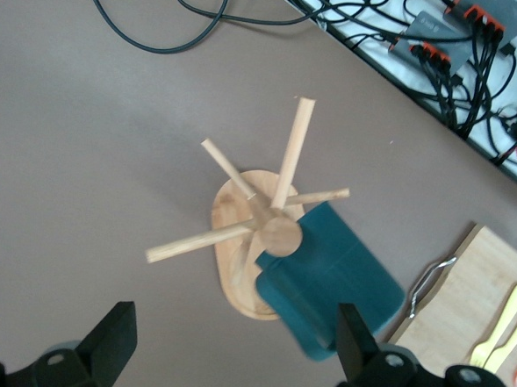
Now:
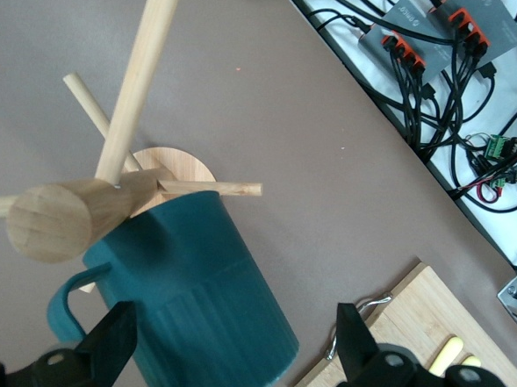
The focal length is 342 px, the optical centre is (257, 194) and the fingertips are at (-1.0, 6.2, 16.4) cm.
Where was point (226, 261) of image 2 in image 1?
[347, 246]
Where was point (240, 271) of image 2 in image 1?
[355, 251]
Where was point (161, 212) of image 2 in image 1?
[307, 221]
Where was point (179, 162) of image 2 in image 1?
[264, 180]
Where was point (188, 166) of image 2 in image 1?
[271, 181]
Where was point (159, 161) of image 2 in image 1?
[249, 182]
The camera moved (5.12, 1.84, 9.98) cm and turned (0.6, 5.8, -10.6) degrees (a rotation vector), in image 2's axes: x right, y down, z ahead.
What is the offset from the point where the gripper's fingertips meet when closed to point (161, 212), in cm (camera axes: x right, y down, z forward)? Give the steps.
In image 1: (307, 221)
Lens distortion: small
Corrected for the turn = (307, 221) rotated by (-0.6, -5.8, 10.6) degrees = (266, 230)
Disparity in x = 266 - 161 = 105 px
Pixels from centre = 266 - 257 = 9 px
Depth = (focal length · move right - pixels from centre · move ahead) / disparity = (342 · 5.12 - 9 · 9.98) / 105 = (1751.04 - 89.82) / 105 = 1661.22 / 105 = 15.8 cm
Right of the camera = (x - centre x) · depth / focal length = (161 - 257) · 15.8 / 342 = -4.4 cm
Down from the camera = (y - centre y) · depth / focal length = (212 - 194) · 15.8 / 342 = 0.8 cm
From the fingertips = (right, down, depth) - fingertips = (-4.4, 0.8, 15.8) - (-1.0, 6.2, 16.4) = (-3.4, -5.4, -0.6) cm
Between the fingers? no
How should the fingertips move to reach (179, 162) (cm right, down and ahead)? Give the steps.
In image 1: (264, 180)
Lens distortion: small
Corrected for the turn = (264, 180) rotated by (-0.6, -5.8, 10.6) degrees = (232, 182)
Disparity in x = 232 - 179 = 53 px
Pixels from centre = 232 - 257 = -25 px
Depth = (focal length · move right - pixels from centre · move ahead) / disparity = (342 · 5.12 - (-25) · 9.98) / 53 = (1751.04 - (-249.5)) / 53 = 2000.54 / 53 = 37.7 cm
Right of the camera = (x - centre x) · depth / focal length = (179 - 257) · 37.7 / 342 = -8.6 cm
Down from the camera = (y - centre y) · depth / focal length = (162 - 194) · 37.7 / 342 = -3.5 cm
From the fingertips = (right, down, depth) - fingertips = (-8.6, -3.5, 37.7) - (-1.0, 6.2, 16.4) = (-7.6, -9.7, 21.3) cm
Between the fingers? no
